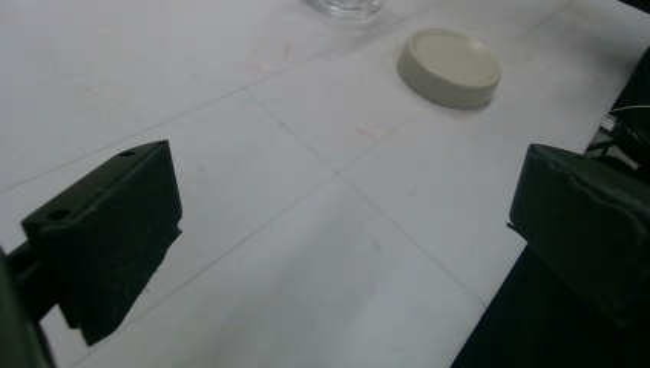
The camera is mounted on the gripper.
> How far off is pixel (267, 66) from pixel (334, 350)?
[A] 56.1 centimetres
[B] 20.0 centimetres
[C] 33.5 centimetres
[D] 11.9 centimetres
B
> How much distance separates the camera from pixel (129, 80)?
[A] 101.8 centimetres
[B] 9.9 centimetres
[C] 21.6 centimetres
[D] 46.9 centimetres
C
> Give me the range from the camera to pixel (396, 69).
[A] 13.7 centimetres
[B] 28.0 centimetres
B
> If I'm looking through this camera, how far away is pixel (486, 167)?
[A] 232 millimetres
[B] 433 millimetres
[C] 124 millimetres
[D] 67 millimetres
A
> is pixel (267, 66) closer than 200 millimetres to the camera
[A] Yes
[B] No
B
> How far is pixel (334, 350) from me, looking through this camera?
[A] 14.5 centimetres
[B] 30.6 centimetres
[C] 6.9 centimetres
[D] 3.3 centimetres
A
